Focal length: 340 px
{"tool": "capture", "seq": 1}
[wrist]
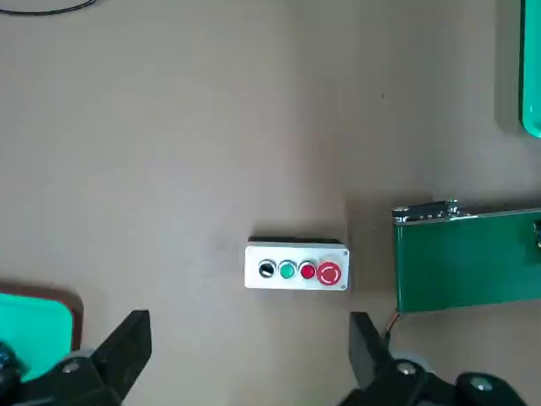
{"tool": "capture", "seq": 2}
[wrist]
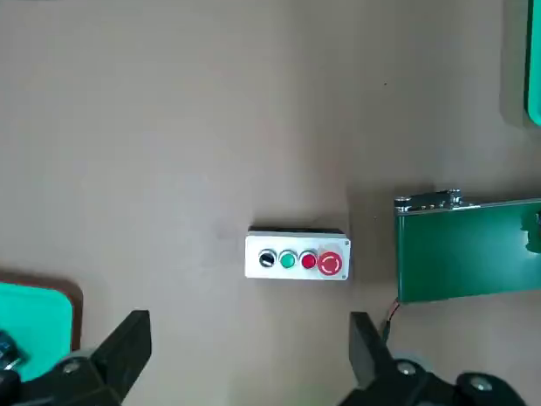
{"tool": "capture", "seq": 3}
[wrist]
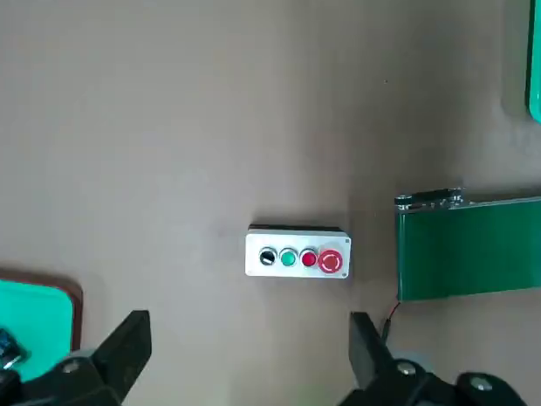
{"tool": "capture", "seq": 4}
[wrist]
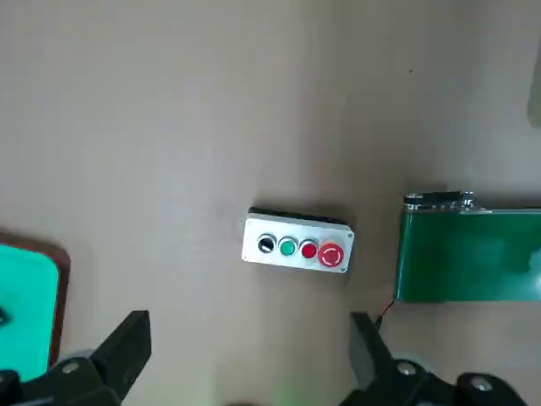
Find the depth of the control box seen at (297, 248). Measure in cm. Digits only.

52.1

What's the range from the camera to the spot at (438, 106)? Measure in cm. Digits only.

54.7

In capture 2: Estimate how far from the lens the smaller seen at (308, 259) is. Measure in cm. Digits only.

53.9

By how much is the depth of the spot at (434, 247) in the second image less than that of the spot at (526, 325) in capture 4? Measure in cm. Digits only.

8.5

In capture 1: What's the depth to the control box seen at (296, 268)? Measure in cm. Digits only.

54.5

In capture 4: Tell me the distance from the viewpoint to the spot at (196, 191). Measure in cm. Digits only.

57.4

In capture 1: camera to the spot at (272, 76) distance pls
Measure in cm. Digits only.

57.7

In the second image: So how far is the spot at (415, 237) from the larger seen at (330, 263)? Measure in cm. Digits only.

15.2

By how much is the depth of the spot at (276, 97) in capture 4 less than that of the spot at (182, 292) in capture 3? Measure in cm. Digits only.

8.7

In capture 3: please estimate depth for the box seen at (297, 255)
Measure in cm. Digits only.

54.2

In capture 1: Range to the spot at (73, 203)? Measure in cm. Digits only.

60.0

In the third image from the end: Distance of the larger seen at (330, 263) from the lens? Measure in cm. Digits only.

53.1

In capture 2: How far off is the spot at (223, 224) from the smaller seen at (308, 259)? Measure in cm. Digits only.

16.7

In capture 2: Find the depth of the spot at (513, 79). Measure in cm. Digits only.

57.6

